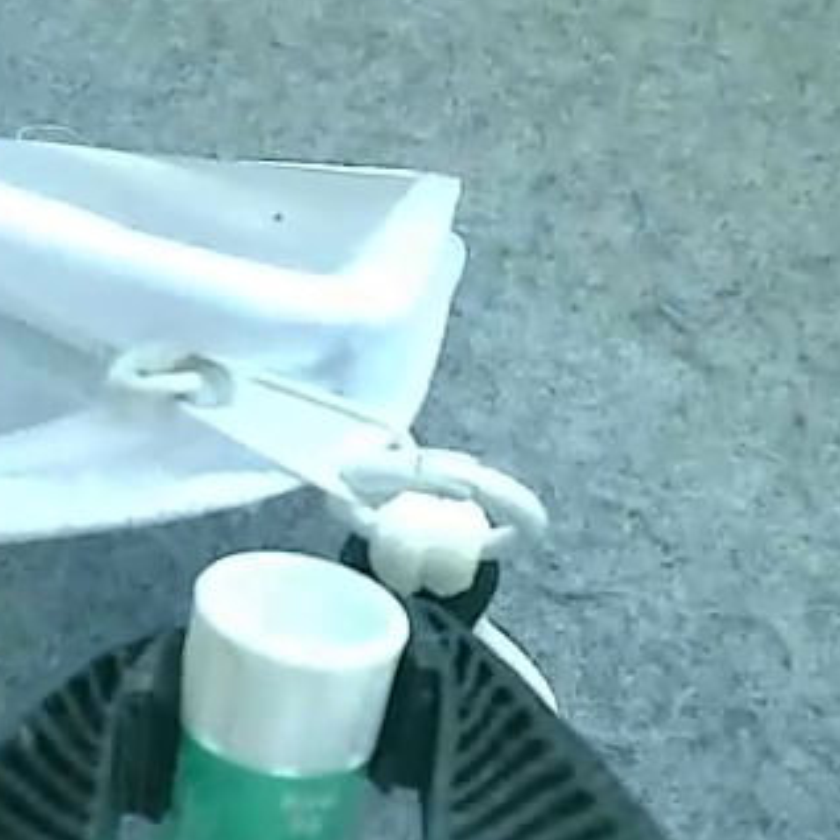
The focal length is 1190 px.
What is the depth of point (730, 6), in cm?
32.4
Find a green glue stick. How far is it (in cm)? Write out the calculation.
Position in the image: (291, 640)
Endpoints: (176, 798), (353, 831)
Span in pixels = √((353 − 176)² + (831 − 798)²) = 180 px
Real span ≈ 1.8 cm
Depth = focal length × real span ÷ span in pixels = 1190 × 1.8 ÷ 180 = 11.9 cm
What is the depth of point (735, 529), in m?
0.27
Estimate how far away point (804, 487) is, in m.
0.27
